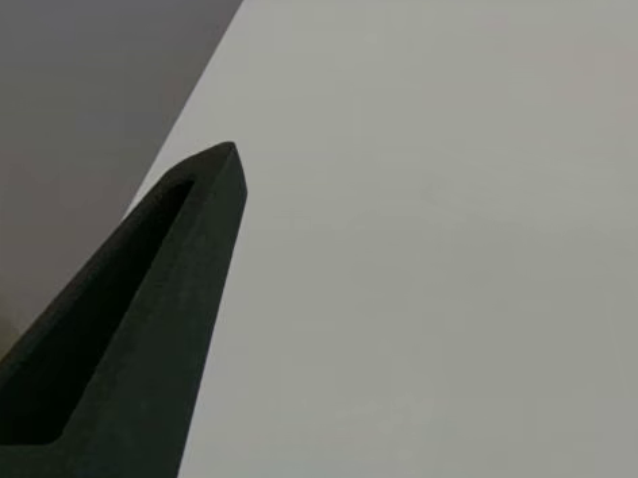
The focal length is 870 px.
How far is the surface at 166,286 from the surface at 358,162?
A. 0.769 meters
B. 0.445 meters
B
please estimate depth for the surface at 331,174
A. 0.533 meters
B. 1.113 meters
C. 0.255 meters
A
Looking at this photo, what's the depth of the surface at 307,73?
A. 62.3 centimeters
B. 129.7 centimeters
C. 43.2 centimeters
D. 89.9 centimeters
A
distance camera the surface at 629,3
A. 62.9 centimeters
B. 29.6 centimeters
A
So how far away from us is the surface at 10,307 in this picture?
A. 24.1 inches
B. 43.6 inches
B
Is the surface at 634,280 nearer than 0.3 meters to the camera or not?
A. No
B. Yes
A
